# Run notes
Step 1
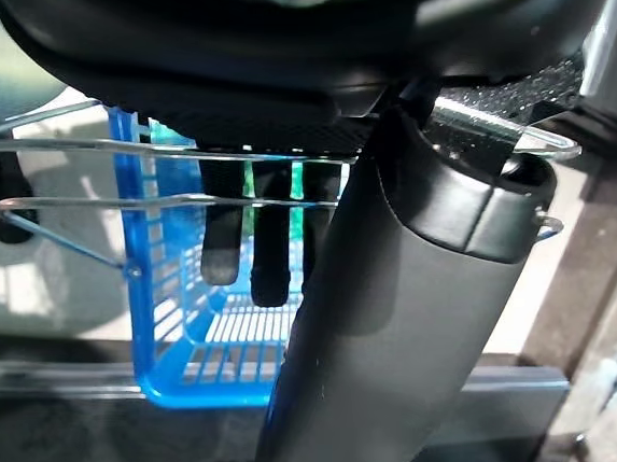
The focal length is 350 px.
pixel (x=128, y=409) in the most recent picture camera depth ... 50.9 cm
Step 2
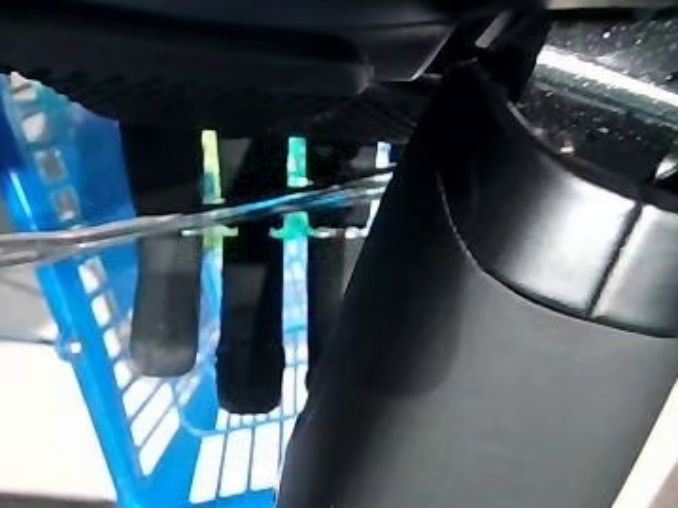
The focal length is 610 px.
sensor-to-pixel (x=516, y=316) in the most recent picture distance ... 6.5 cm
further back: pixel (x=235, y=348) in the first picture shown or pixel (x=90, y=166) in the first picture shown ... pixel (x=90, y=166) in the first picture shown
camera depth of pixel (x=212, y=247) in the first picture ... 16.1 cm
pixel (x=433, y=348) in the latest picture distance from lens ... 6.8 cm
